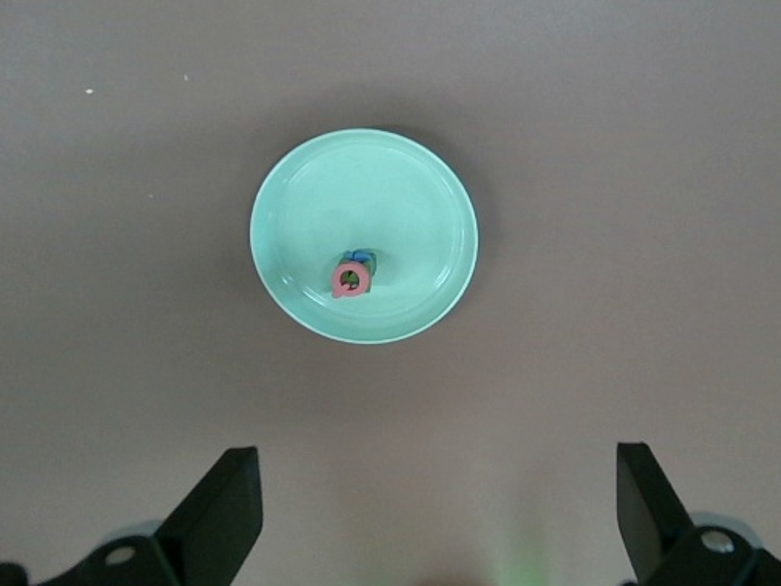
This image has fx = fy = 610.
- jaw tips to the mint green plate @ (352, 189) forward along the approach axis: 38 centimeters
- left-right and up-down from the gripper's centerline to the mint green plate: left 10 centimeters, up 6 centimeters
